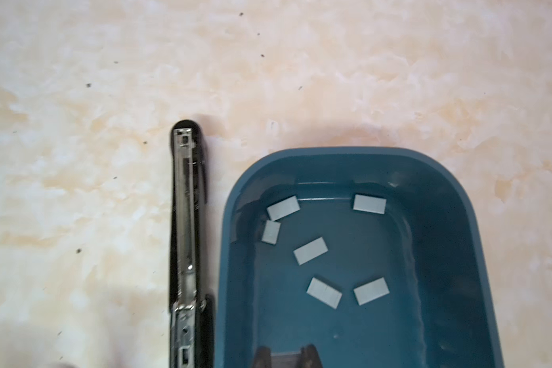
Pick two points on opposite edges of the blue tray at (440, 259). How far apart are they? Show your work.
True size ≈ 16.4 cm
Opposite edges: (218, 296), (490, 296)
Apparent size = 490 - 218 = 272 px
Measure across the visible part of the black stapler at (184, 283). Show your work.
True size ≈ 2.6 cm
Opposite edges: (169, 283), (205, 283)
Apparent size = 205 - 169 = 36 px
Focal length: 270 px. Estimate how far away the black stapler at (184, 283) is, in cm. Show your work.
Depth = focal length * true size / apparent size = 270 * 2.6 / 36 = 19.5 cm
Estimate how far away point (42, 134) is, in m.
0.25
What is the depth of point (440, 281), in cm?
19.7
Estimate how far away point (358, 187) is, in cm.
22.6
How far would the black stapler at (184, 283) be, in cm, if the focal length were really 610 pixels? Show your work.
Depth = focal length * true size / apparent size = 610 * 2.6 / 36 = 44.1 cm
